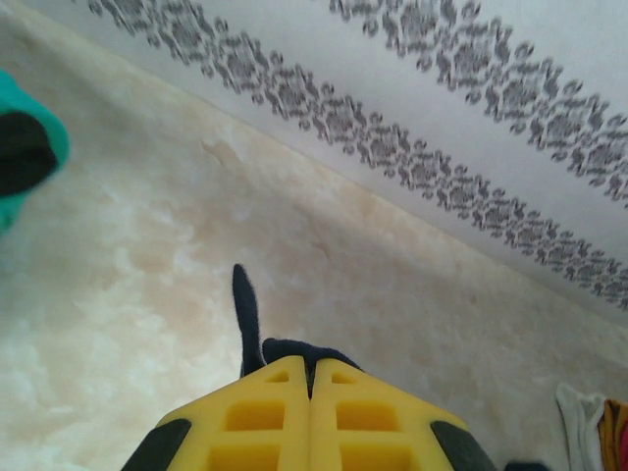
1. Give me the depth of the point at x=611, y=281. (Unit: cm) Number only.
54.6
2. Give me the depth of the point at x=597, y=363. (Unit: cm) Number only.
57.0
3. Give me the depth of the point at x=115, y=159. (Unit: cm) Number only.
37.1
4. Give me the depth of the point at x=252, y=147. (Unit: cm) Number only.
45.1
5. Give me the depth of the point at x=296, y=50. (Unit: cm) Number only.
37.1
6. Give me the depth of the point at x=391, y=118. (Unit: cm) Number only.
41.0
